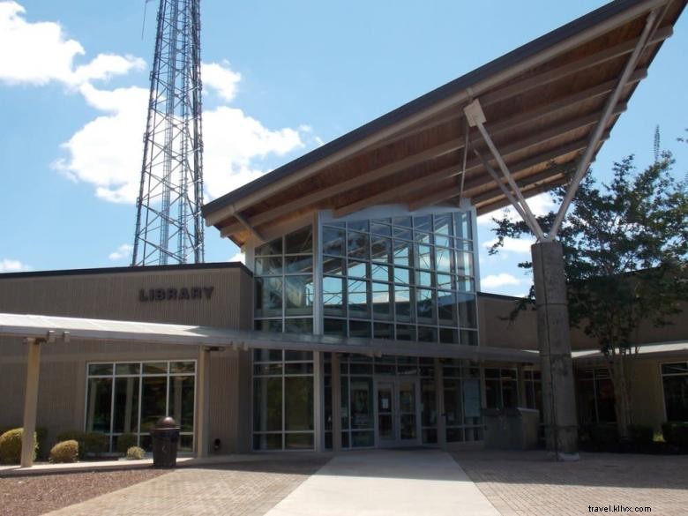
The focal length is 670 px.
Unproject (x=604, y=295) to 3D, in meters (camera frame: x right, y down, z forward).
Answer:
(7.49, 1.09, 19.17)

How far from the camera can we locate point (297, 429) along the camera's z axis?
1928cm

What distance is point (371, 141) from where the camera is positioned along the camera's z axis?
16734 mm

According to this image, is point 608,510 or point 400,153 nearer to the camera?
point 608,510

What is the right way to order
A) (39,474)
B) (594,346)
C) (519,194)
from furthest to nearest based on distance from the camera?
1. (594,346)
2. (519,194)
3. (39,474)

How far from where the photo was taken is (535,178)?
2355 cm

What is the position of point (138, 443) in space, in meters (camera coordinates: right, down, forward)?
(-5.76, 5.18, 18.66)

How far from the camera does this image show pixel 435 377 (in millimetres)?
22094

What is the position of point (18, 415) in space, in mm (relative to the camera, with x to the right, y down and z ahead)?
(-9512, 4582, 19484)

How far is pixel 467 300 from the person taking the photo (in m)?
24.3

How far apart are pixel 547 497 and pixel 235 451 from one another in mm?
10585

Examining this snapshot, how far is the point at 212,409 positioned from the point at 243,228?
560 centimetres

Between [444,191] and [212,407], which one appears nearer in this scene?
[212,407]

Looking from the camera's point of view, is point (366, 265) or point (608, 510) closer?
point (608, 510)

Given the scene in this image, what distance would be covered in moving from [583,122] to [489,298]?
7838 mm

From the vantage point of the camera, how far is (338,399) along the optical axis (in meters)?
19.4

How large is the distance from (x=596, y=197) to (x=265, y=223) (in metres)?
10.2

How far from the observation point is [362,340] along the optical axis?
62.8 feet

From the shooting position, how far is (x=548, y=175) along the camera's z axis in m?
22.7

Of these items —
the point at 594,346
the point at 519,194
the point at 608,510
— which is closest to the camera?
the point at 608,510

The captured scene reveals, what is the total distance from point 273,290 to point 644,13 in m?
12.6

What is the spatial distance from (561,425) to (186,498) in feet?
30.0

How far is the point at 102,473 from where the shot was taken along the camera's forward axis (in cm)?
1409
